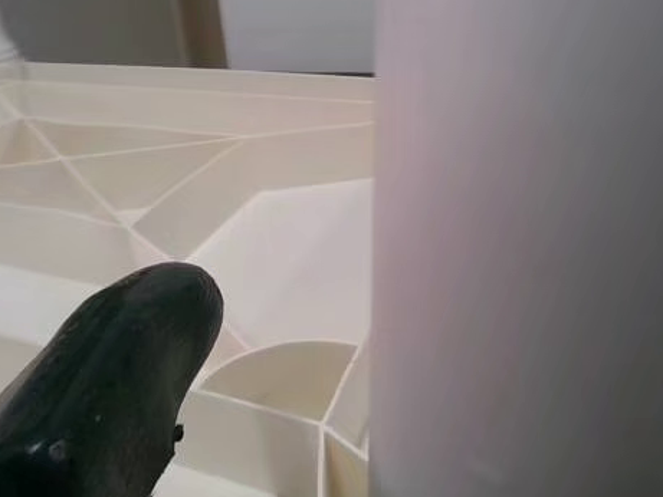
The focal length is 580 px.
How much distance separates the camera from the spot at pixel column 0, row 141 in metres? about 0.344 m
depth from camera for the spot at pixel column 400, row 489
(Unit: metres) about 0.068 m
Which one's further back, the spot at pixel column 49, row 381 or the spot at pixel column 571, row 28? the spot at pixel column 49, row 381
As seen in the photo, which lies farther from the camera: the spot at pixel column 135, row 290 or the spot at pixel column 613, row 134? the spot at pixel column 135, row 290
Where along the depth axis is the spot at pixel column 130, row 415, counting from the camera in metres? about 0.069 m
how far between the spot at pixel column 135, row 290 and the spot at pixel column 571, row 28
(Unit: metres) about 0.066 m
